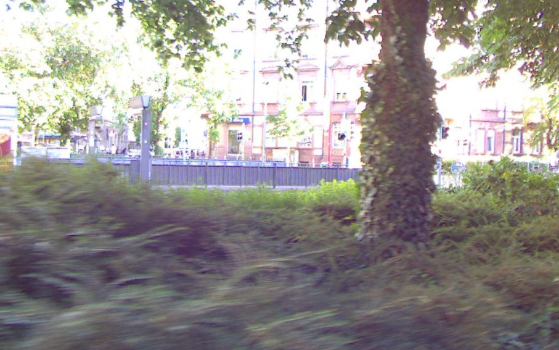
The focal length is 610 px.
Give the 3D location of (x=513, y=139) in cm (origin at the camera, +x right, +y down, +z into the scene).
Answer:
(2120, -313, 5847)

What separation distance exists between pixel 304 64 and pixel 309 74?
87 cm

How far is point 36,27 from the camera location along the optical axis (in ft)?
138

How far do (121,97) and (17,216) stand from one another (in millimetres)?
33590

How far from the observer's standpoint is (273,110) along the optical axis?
53.7m

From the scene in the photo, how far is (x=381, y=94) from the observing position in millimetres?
6016

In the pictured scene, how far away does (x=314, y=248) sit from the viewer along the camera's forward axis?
5678 millimetres

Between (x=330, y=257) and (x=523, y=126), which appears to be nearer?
(x=330, y=257)

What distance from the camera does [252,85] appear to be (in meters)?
54.4

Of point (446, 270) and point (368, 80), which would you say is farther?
point (368, 80)

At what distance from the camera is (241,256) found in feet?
16.3

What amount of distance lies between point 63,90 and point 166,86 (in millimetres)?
6350

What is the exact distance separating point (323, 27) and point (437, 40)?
1.75 m

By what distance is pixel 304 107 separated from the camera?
5261 centimetres

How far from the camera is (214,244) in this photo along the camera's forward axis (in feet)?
16.2

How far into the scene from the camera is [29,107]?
35.6 meters

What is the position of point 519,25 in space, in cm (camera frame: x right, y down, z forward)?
(434, -263, 1165)

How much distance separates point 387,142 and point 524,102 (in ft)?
177

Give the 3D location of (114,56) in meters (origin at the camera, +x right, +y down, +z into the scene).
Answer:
(-9.91, -6.84, 35.44)

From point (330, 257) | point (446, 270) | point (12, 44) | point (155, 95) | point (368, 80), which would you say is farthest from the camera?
point (155, 95)

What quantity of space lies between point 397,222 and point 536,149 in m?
58.1

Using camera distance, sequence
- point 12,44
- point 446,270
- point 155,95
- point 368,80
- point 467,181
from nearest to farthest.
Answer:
1. point 446,270
2. point 368,80
3. point 467,181
4. point 12,44
5. point 155,95

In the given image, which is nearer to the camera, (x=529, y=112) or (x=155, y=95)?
(x=155, y=95)
